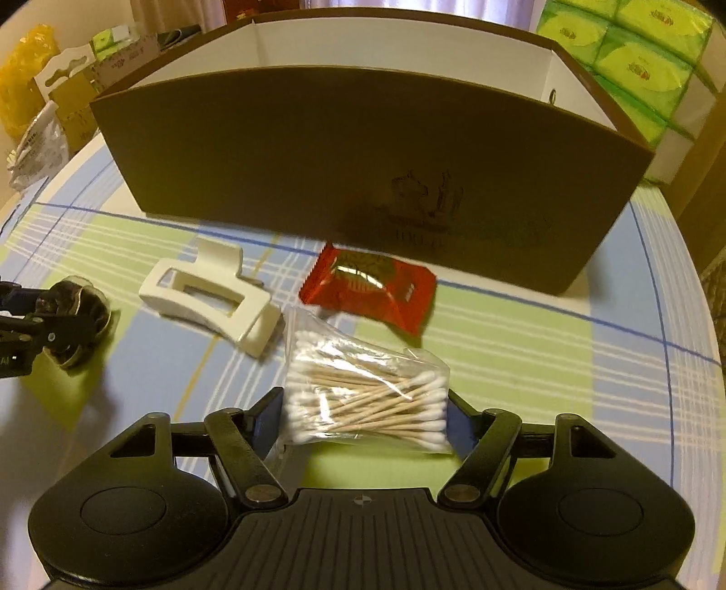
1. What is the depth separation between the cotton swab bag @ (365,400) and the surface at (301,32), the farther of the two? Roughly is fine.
6 in
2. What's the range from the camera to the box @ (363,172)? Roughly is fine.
6 in
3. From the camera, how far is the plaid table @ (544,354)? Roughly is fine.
6 in
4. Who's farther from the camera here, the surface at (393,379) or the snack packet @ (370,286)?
the snack packet @ (370,286)
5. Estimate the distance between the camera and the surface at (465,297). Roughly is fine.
7 in
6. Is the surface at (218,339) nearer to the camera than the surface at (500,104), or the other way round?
the surface at (500,104)
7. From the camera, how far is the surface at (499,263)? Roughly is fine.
7 in
